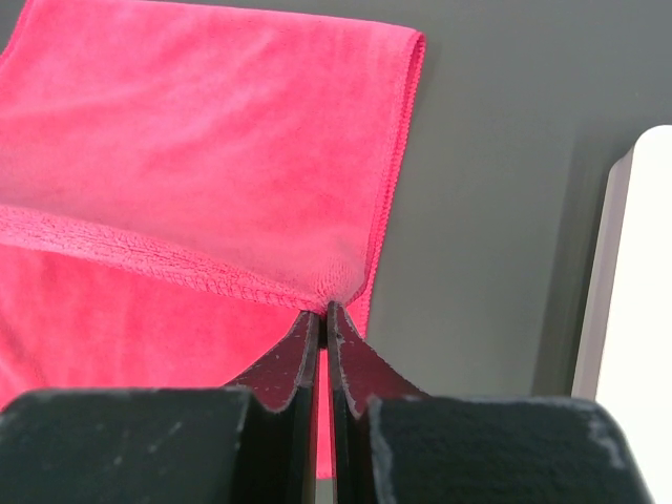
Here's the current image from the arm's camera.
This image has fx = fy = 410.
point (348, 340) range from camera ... 10.3 cm
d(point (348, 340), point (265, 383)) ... 3.1 cm
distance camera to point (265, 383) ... 7.7 cm
